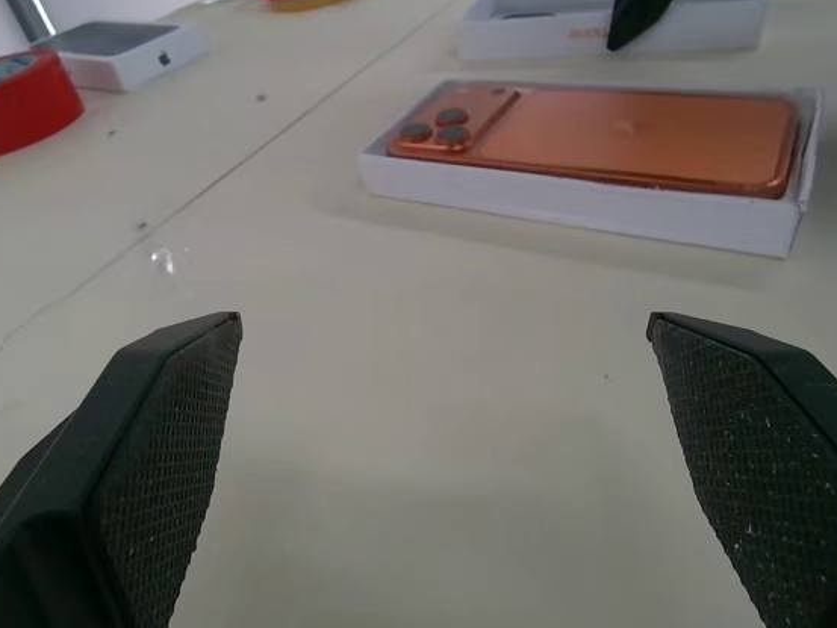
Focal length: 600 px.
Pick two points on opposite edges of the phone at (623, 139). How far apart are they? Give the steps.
True size ≈ 15.4 cm
Opposite edges: (401, 128), (794, 148)
Size in the image = √((794 − 401)² + (148 − 128)²) = 394 px
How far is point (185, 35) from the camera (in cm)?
52.3
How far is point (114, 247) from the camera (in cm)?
28.5
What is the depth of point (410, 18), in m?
0.504
